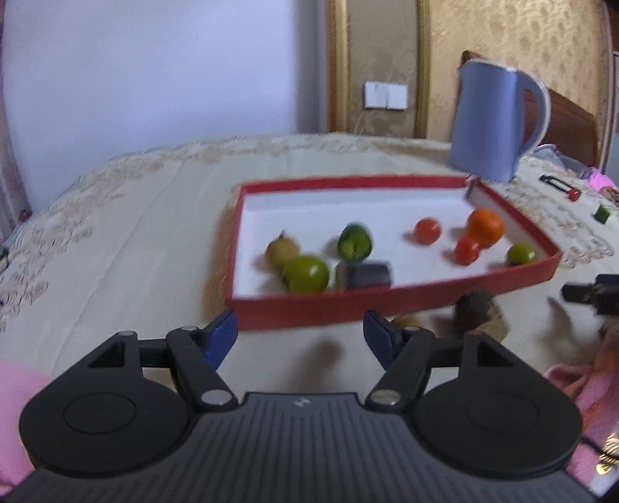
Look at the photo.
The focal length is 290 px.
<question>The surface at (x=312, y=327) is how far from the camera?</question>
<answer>roughly 19.3 centimetres</answer>
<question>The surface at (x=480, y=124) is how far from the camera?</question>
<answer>roughly 43.0 centimetres</answer>
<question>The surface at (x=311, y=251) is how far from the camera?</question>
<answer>roughly 26.7 centimetres</answer>
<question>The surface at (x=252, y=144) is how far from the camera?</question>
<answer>roughly 62.4 centimetres</answer>
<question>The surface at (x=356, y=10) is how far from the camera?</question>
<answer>roughly 71.1 centimetres</answer>
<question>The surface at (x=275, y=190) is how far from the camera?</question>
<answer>roughly 33.2 centimetres</answer>
